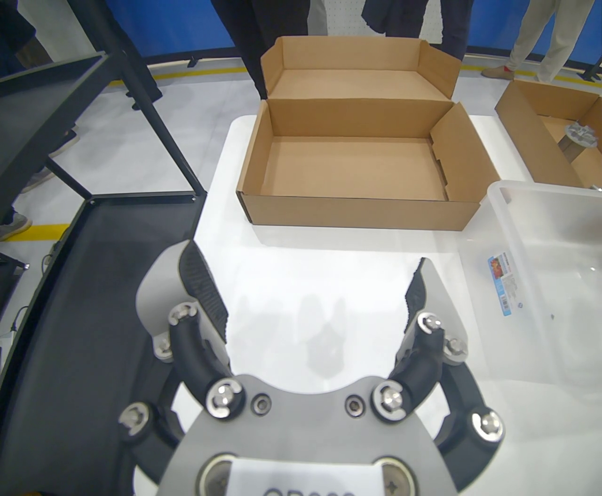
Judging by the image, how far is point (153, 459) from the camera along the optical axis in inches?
2.35

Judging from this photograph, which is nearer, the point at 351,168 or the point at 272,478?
the point at 272,478

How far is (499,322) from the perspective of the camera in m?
0.20

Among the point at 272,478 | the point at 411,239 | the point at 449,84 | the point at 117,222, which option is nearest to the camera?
the point at 272,478

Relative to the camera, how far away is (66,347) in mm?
436

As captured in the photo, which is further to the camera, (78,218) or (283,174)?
(78,218)

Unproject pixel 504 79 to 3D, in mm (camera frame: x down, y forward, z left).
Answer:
(-1281, 1508, -1536)

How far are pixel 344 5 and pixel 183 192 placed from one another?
6.564 ft

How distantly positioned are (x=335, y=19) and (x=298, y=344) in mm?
2324

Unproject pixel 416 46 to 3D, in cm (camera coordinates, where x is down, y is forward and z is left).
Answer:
(-44.3, 45.6, -25.6)

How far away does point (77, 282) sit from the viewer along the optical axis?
1.699 ft

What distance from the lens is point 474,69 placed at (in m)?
1.60

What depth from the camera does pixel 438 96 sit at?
1.209 feet

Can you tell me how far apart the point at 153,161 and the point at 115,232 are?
0.93 metres

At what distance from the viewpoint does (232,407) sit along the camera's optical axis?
0.193 feet

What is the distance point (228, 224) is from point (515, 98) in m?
0.56

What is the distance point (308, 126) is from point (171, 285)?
38.8cm

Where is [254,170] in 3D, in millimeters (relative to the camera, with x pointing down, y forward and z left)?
(-111, 311, 61)

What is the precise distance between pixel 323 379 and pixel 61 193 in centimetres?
174.4

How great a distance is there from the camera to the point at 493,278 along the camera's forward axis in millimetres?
212

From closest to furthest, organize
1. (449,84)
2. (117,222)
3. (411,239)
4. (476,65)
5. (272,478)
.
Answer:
(272,478) → (411,239) → (449,84) → (117,222) → (476,65)

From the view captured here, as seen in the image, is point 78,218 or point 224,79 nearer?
point 78,218

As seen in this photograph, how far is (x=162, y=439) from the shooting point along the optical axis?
64mm
